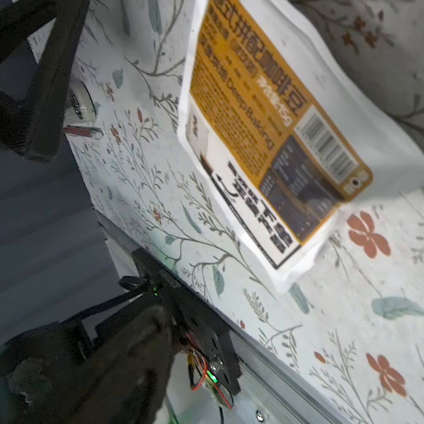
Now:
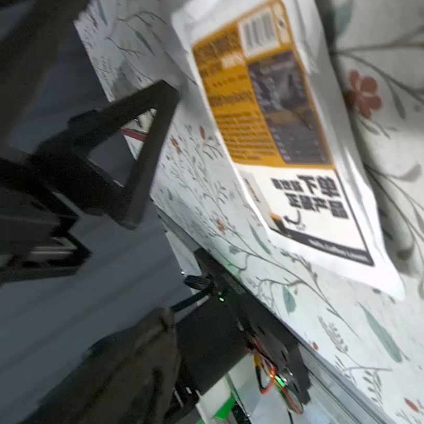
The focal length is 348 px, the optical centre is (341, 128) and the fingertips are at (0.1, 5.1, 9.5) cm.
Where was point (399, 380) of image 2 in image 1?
[308, 333]
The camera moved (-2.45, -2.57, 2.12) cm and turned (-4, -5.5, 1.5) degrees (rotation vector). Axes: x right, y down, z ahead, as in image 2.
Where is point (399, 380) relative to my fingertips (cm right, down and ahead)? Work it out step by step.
Match in image 1: (308, 333)
Lens distortion: small
Without the rotation = (308, 333) rotated by (4, 5.5, -1.5) degrees = (347, 301)
Disparity in y = 301 - 380 = -79 px
Pixels from centre = 301 - 128 = 173 px
Depth = (focal length × move down - pixels from centre × move ahead) / disparity = (348 × (-2.57) - 173 × 2.12) / (-79) = (-894.36 - 366.76) / (-79) = -1261.12 / (-79) = 16.0 cm
Right of the camera ≈ 2.7 cm
Down from the camera ≈ 10.8 cm
From the fingertips = (right, down, depth) - fingertips = (2.7, 10.8, 16.0) - (0.1, 5.1, 9.5) = (2.6, 5.7, 6.5) cm
Between the fingers? no
